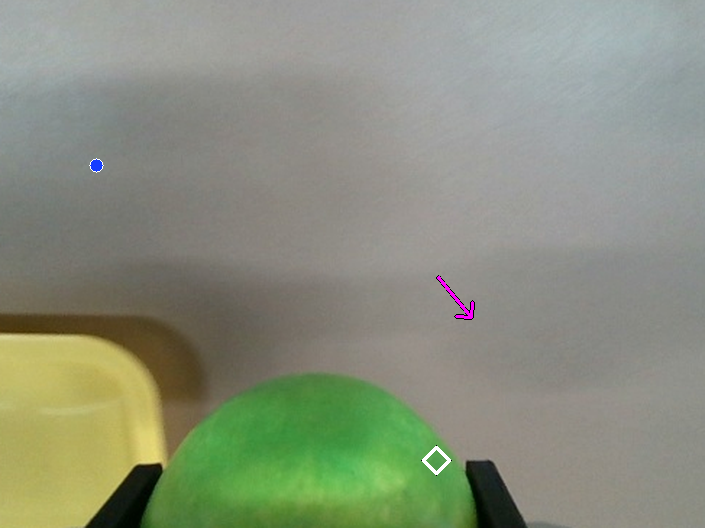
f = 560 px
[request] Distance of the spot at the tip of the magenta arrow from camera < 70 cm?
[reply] Yes.
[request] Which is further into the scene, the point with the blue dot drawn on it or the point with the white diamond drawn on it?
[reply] The point with the blue dot drawn on it is further away.
